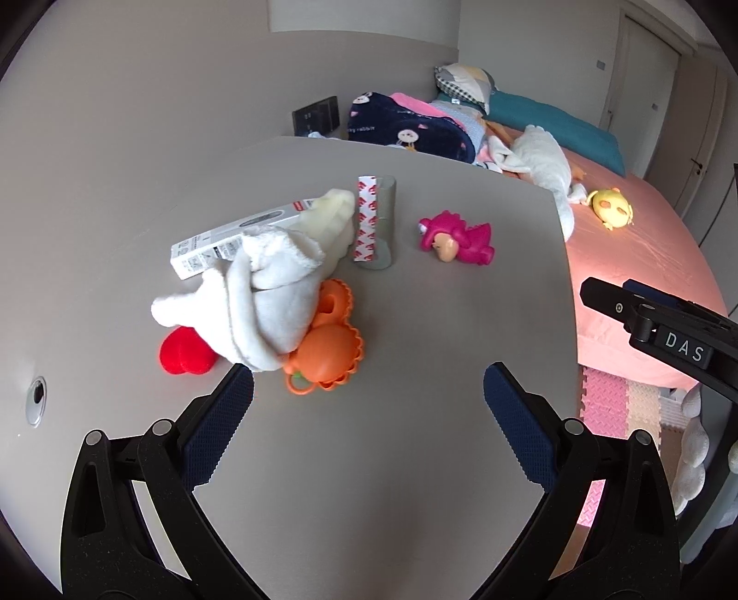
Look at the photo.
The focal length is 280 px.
Compute the norm of the vector from the surface at (405, 481) to the surface at (430, 261). Report lengths in inches. Round it. Answer in JSON. Answer: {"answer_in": 7}
Report the depth value at the surface at (328, 495). Report lengths in inches. Round it. Answer in JSON. Answer: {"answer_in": 5}
Distance of the surface at (405, 481) from the lens in inches? Round it. Answer in JSON. Answer: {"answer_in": 5}
Find which of the surface at (340, 237) and the surface at (238, 492) lies farther from the camera. Answer in JSON. Answer: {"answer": "surface at (340, 237)"}
Can you tell how far the surface at (299, 475) is from the camera in inches? Round it. Answer in JSON. Answer: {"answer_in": 5}
Checking: how far is the surface at (229, 70) from the surface at (328, 495) in inches? Round it. Answer in JSON. Answer: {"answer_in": 20}
